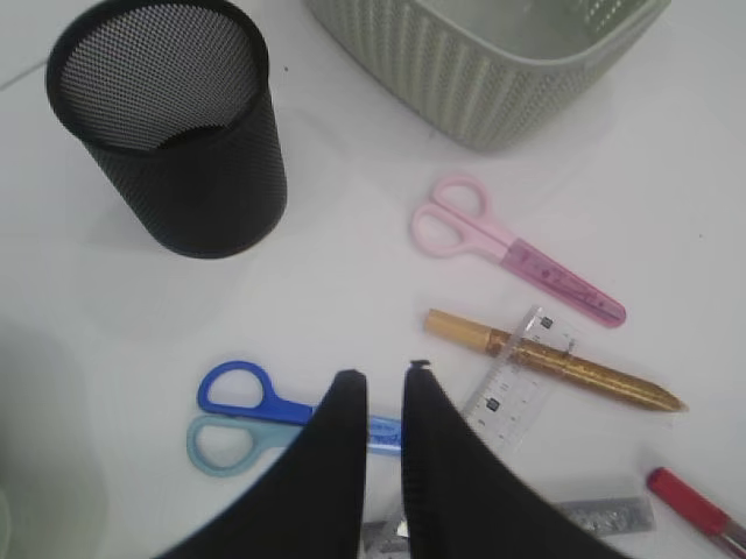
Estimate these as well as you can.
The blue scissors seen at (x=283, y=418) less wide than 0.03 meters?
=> no
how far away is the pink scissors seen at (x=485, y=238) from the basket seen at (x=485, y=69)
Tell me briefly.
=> roughly 0.090 meters
